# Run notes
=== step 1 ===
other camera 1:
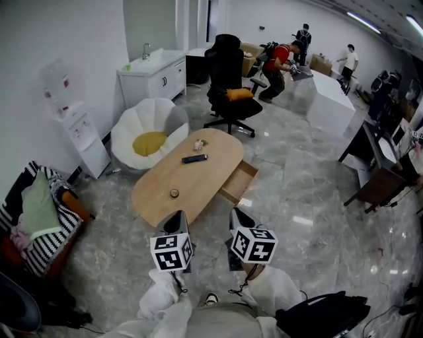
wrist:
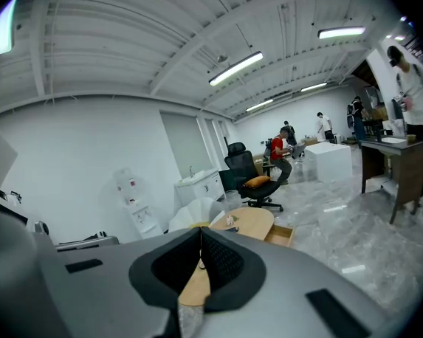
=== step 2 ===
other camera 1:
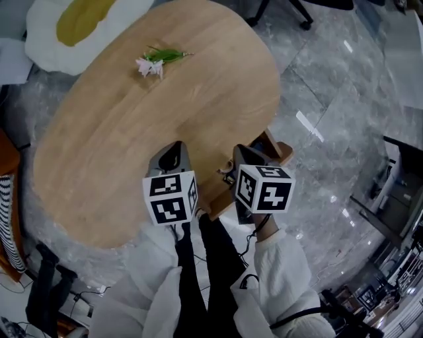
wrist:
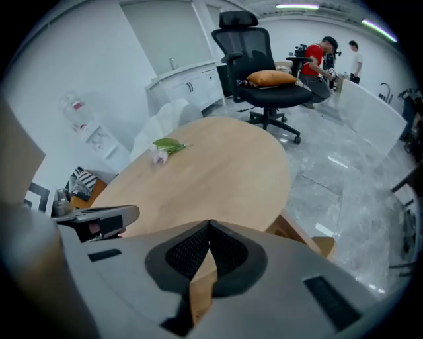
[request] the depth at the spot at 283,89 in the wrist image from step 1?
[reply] 3.34 m
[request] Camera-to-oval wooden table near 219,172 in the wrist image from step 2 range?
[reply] 0.23 m
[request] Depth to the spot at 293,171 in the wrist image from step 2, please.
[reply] 0.60 m
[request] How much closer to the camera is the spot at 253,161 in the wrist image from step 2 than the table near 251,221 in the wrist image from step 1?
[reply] 0.65 m
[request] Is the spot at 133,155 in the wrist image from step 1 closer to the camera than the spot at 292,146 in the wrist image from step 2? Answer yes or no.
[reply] no
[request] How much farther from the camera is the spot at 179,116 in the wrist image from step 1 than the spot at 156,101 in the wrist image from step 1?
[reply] 0.69 m
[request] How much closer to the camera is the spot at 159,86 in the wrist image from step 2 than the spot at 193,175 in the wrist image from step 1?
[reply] 1.68 m
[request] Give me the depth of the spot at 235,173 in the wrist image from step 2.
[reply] 0.21 m
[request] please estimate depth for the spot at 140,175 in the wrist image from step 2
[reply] 0.31 m
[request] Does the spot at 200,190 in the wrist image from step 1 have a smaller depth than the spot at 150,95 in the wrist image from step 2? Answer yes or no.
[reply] no
